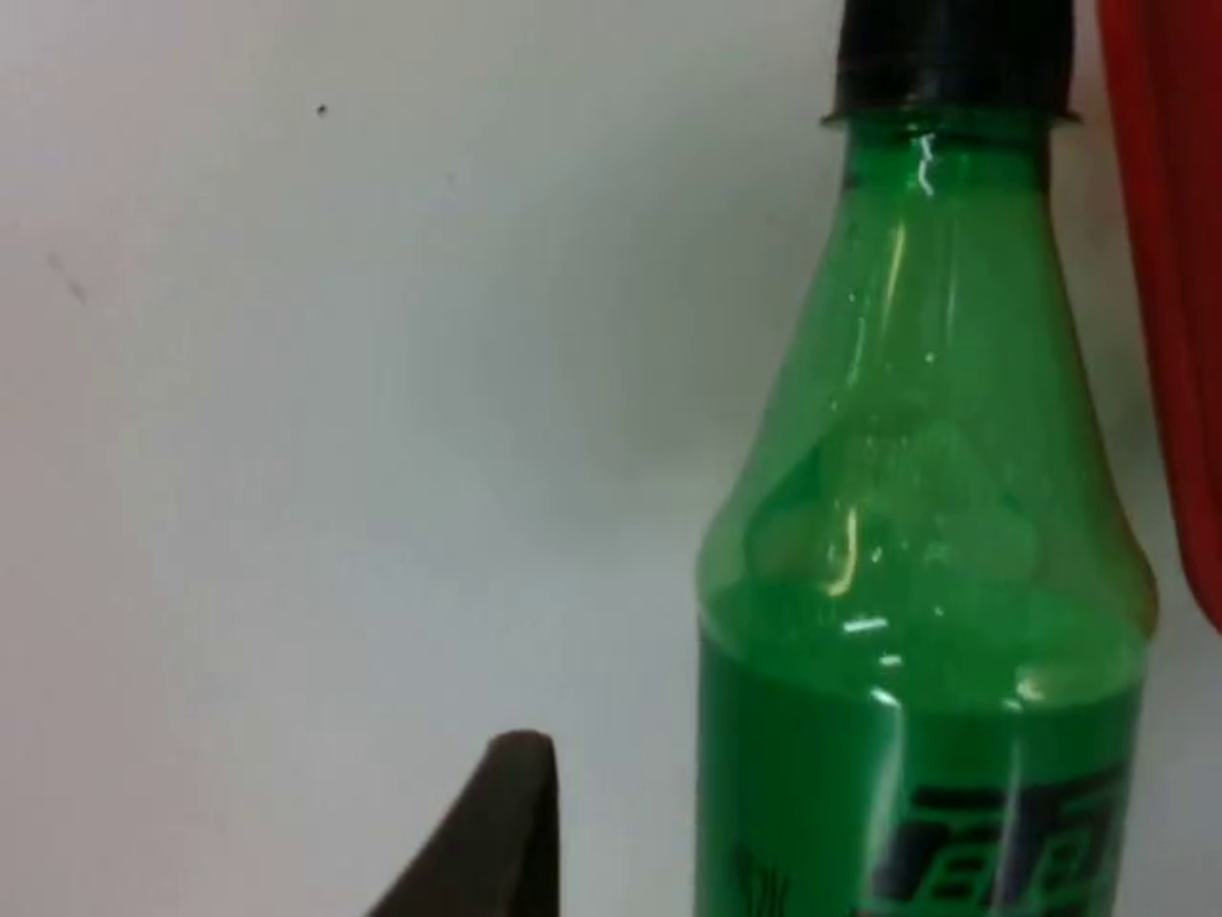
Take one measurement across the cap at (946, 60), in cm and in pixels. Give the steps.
True size: about 2.8 cm
Endpoints: (837, 60), (1070, 60)
Size in pixels = 1070 - 837 = 233 px
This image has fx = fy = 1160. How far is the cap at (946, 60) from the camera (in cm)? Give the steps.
Distance from the camera = focal length * true size / size in pixels = 1160 * 2.8 / 233 = 13.9 cm
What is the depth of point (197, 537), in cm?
19.4
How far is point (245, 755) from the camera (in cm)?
20.1
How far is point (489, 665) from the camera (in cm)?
19.7
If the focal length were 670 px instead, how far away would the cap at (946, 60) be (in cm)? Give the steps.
Distance from the camera = focal length * true size / size in pixels = 670 * 2.8 / 233 = 8.1 cm
